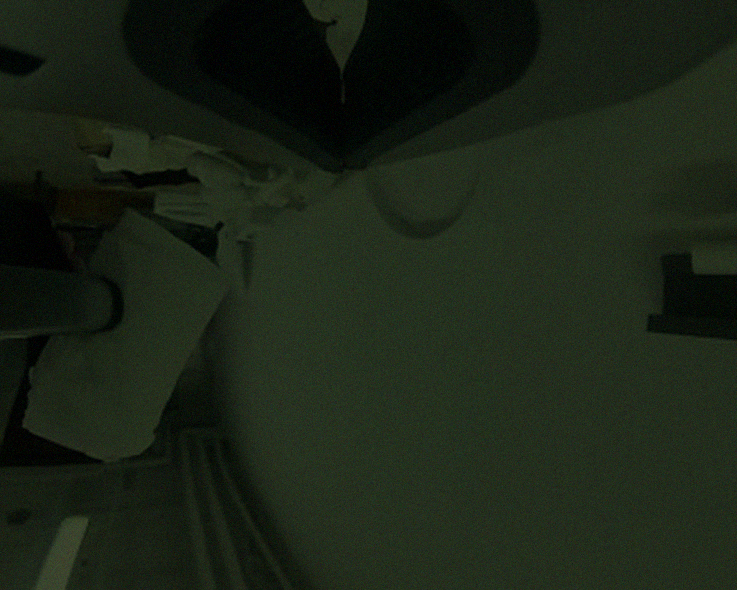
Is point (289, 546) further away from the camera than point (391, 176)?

Yes

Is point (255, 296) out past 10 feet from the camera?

No

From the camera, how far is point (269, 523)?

Roughly 6 feet from the viewpoint.

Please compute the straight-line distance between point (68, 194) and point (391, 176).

I'd say 11 feet.

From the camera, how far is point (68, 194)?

I'd estimate 8 feet.

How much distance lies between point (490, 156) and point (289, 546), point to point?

Best guess: 7 feet.

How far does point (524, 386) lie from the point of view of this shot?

Its depth is about 2 feet.

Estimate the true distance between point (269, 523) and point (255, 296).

Approximately 5 feet.

